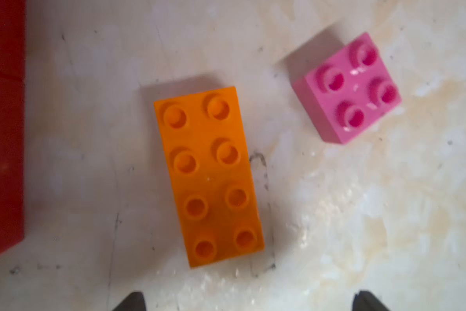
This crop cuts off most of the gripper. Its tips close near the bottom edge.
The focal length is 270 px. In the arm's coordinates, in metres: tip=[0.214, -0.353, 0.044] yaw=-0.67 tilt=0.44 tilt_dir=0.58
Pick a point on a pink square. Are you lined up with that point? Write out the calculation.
Pink square: pixel (348, 88)
Where the gripper would land: (238, 265)
Gap right in the picture ≈ 0.042 m
Gap up in the picture ≈ 0.076 m
Picture right, in the arm's axes = (cos(yaw), sin(yaw)) = (cos(-0.67), sin(-0.67)) = (0.784, -0.621)
Picture up, in the arm's axes = (-sin(yaw), cos(yaw)) = (0.621, 0.784)
Move = gap right * picture right + gap up * picture up = 0.042 * (0.784, -0.621) + 0.076 * (0.621, 0.784) = (0.080, 0.034) m
New position = tip + move = (0.214, -0.353) + (0.080, 0.034) = (0.294, -0.319) m
Distance to move = sqrt(0.080^2 + 0.034^2) = 0.087 m
Lined up (within 0.02 m)? 0.087 >= 0.02, so no
